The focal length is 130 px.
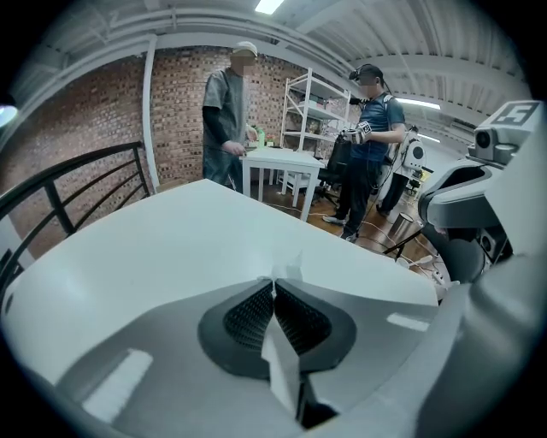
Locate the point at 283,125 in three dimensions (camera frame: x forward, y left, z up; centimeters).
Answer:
(206.6, -18.5, 168.9)

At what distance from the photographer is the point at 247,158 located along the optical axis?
0.842 metres

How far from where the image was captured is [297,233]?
201 millimetres

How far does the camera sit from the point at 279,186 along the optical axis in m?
2.430

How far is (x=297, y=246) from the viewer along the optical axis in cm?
17.8

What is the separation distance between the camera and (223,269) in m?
0.141

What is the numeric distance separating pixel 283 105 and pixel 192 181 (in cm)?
207.1

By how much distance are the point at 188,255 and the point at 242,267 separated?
0.252ft

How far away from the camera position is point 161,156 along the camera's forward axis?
4.785 ft

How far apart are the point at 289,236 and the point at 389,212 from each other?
2815 millimetres

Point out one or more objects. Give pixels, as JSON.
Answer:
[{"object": "tissue", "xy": [292, 267]}]

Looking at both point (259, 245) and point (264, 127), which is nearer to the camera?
point (259, 245)

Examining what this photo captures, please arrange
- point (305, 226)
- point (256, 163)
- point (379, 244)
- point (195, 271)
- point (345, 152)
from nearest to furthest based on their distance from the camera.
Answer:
point (195, 271) → point (305, 226) → point (256, 163) → point (379, 244) → point (345, 152)

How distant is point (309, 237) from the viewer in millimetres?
194

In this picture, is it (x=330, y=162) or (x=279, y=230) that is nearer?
(x=279, y=230)

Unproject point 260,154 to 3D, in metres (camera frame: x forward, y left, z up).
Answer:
(0.974, 0.104, 0.508)

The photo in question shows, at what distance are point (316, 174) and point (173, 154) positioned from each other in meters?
2.030

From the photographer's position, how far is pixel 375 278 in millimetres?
135
